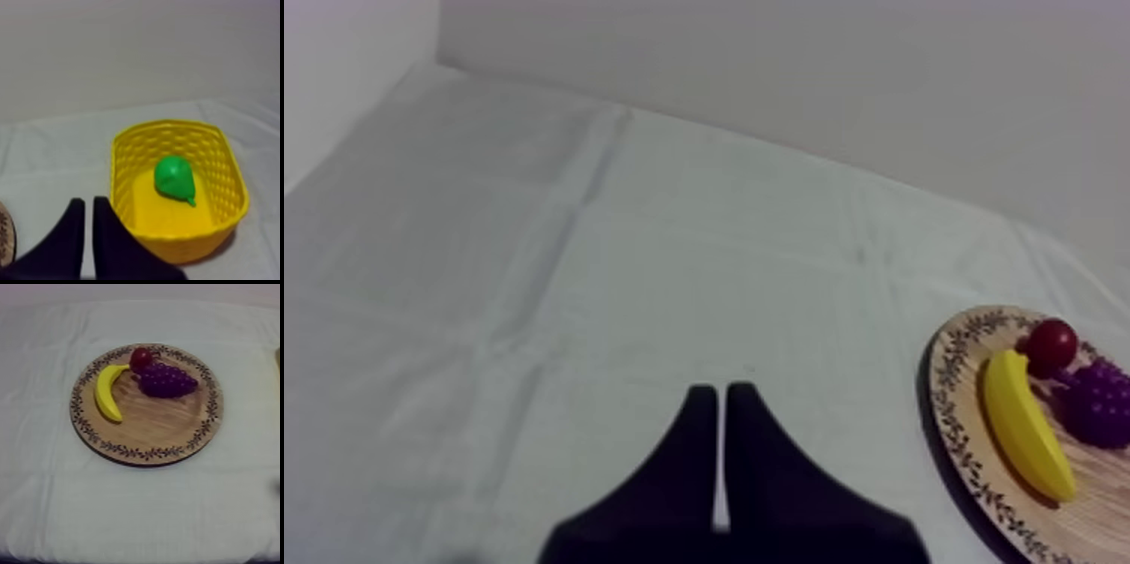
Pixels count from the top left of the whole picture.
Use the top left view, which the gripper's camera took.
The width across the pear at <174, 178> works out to 6.3 cm.
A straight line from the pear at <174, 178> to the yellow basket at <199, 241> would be 14.2 cm long.
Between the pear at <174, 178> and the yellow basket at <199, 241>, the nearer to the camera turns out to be the yellow basket.
